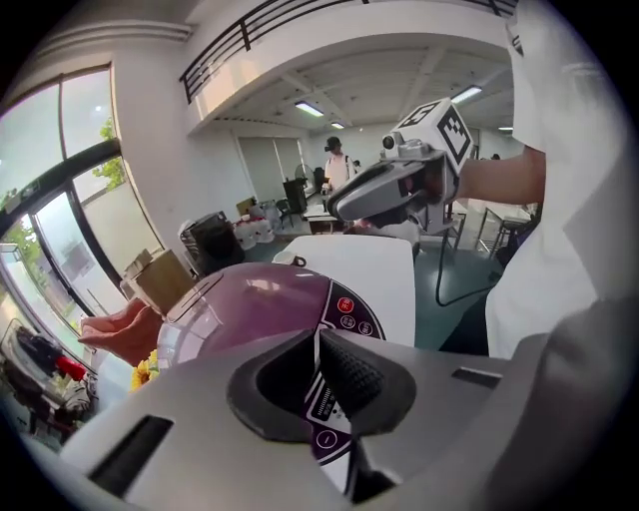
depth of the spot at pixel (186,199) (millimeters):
2075
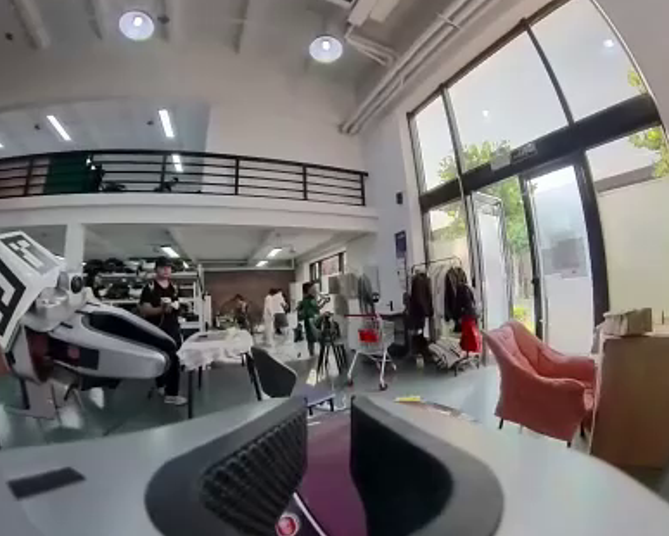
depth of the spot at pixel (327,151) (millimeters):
5127
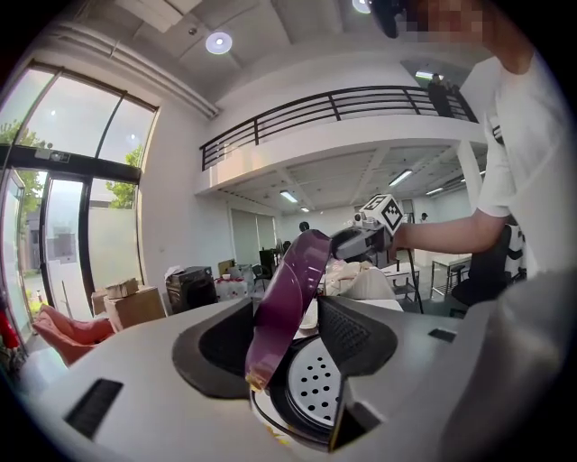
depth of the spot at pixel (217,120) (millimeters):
2888
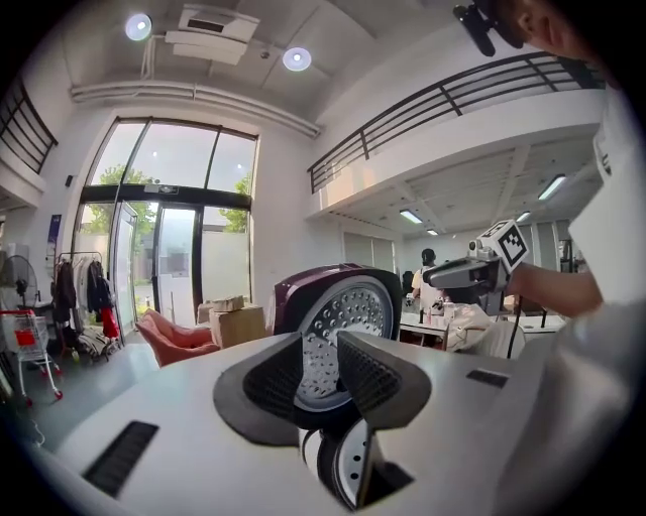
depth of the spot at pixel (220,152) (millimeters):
2505
